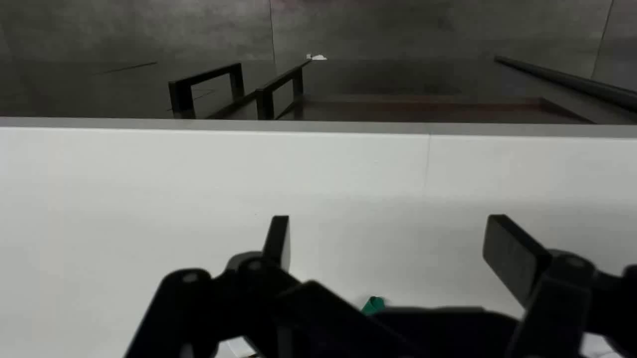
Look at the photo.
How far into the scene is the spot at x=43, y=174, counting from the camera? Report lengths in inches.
14.5 inches
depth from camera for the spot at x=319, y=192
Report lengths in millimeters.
331 millimeters
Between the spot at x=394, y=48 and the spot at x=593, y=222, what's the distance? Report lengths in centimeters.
142.8 centimeters
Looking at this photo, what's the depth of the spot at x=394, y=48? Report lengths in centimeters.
159.1 centimeters
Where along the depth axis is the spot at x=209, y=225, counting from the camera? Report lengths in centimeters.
36.6 centimeters
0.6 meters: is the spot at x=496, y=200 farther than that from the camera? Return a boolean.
False
